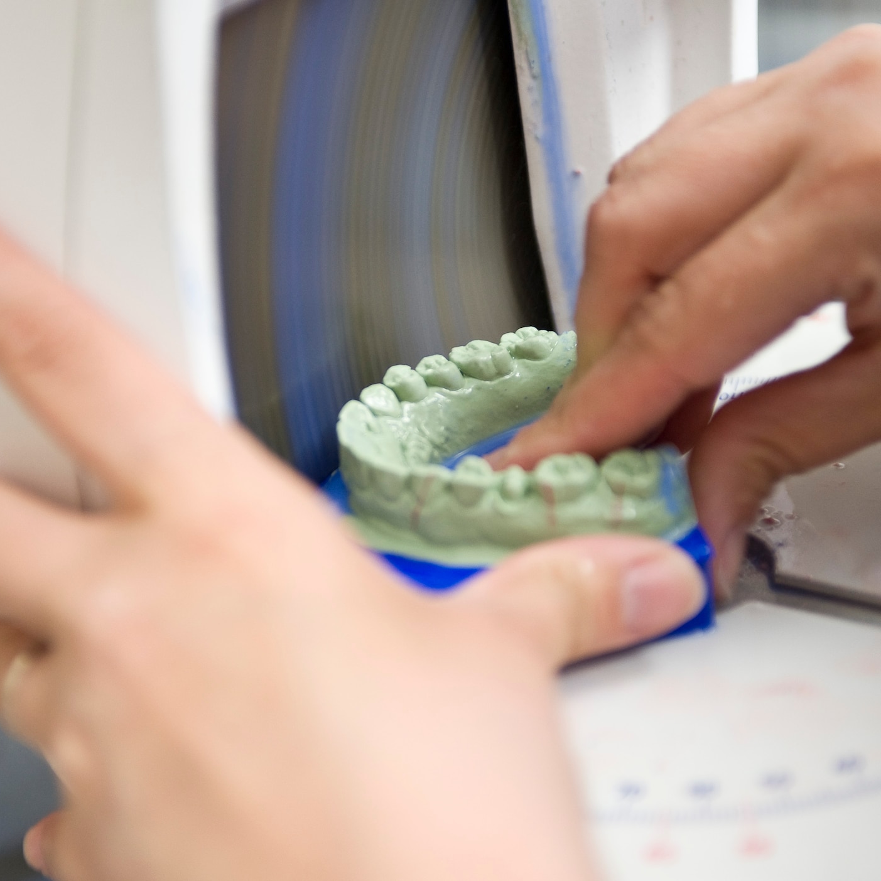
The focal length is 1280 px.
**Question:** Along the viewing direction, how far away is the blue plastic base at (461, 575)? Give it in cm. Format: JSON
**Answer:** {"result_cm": 19.7}

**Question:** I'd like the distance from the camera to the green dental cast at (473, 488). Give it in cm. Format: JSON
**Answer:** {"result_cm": 19.8}

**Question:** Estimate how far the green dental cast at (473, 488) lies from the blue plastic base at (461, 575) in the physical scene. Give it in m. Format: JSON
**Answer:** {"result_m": 0.013}

